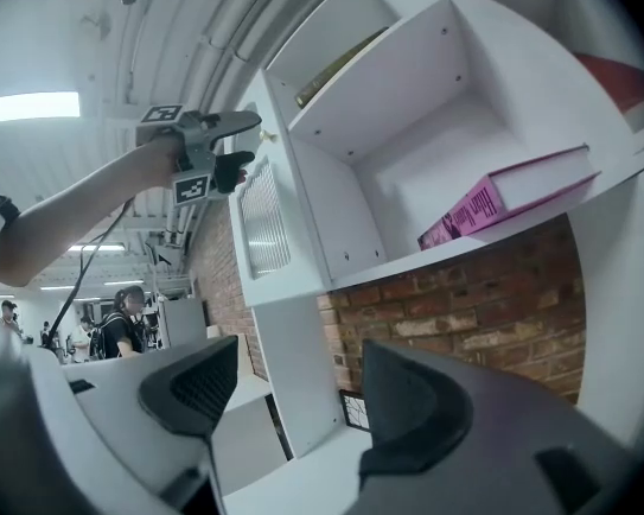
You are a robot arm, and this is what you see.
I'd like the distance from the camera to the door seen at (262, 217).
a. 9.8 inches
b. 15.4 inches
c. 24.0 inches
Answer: b
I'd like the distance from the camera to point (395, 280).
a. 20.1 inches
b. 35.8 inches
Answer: a
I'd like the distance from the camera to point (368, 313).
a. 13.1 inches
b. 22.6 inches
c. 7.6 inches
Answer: b
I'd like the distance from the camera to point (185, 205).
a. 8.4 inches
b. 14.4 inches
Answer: a
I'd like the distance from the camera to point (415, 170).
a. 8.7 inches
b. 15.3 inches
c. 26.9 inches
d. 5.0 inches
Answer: b
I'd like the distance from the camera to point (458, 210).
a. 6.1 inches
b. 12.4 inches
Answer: a
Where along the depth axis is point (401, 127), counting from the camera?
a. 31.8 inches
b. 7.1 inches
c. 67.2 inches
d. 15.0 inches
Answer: d
